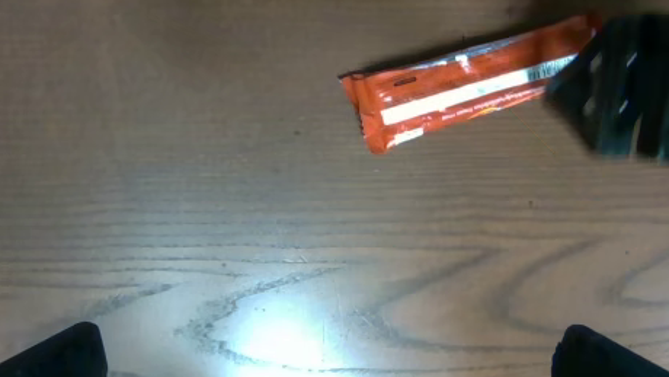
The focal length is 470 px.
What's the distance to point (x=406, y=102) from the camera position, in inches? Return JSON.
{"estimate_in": 12.0}
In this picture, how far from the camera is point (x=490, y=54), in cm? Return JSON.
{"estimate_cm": 31.2}
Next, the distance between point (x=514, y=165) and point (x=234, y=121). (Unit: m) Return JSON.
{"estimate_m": 0.193}
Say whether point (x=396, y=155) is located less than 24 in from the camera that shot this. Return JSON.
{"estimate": true}
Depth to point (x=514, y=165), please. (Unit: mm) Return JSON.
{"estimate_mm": 332}
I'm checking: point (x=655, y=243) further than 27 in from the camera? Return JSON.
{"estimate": false}
